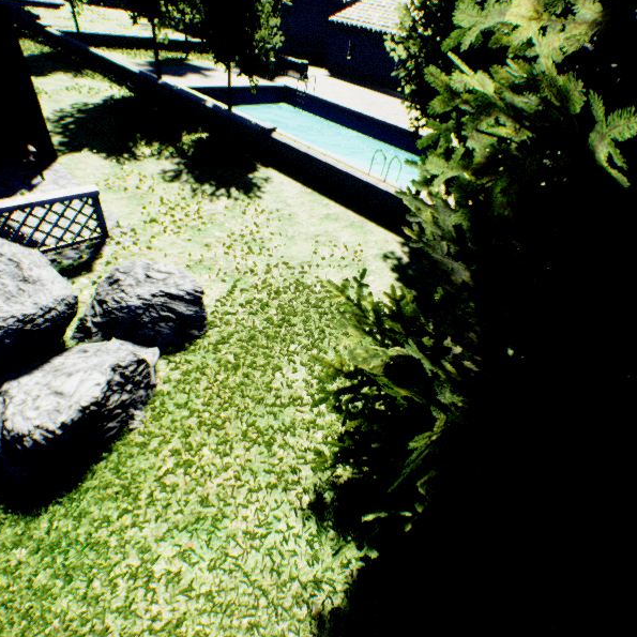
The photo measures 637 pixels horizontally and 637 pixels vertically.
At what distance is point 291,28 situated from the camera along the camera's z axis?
33223mm

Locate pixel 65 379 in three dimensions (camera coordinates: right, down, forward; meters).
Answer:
(-2.96, 0.71, 3.96)

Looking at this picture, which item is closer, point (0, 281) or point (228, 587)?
point (228, 587)

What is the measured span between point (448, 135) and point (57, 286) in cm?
498

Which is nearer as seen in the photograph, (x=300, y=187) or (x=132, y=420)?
(x=132, y=420)

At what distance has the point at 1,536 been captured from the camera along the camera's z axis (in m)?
3.27

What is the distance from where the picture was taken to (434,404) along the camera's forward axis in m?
3.15

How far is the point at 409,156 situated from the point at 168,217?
50.0ft

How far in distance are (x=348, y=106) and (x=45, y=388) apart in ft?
72.4

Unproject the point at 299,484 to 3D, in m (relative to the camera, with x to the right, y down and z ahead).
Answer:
(-0.23, 1.97, 4.10)

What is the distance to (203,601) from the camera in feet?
10.5

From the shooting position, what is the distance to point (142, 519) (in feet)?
11.8

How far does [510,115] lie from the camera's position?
2.13m

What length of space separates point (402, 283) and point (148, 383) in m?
5.37

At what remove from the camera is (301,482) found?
161 inches

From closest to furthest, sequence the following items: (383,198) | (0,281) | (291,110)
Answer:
(0,281), (383,198), (291,110)

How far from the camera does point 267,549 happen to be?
3582mm

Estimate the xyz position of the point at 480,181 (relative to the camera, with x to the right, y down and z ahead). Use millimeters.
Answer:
(1238, -1054, 2637)

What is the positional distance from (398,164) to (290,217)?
13.2 meters

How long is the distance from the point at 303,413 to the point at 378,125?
758 inches

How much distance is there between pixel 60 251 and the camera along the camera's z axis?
6.49 m

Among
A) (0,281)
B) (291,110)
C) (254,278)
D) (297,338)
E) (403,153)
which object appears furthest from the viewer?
(291,110)

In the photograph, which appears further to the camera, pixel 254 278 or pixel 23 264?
pixel 254 278
